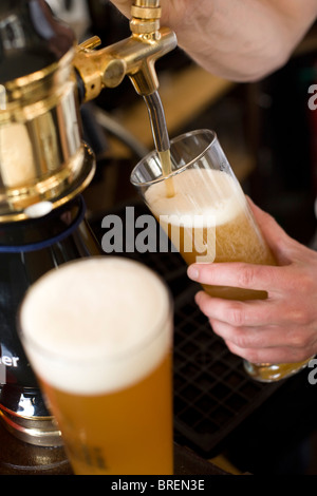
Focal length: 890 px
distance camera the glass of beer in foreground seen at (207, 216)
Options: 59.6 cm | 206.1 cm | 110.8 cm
59.6 cm
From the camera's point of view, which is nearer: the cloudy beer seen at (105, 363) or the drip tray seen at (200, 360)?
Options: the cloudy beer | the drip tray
the cloudy beer
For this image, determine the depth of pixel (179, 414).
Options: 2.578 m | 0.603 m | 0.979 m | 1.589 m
0.603 m
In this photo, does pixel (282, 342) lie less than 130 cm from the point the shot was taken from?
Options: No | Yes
Yes
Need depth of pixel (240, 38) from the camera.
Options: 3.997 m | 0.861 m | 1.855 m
0.861 m
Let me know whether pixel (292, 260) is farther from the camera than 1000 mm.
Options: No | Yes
No
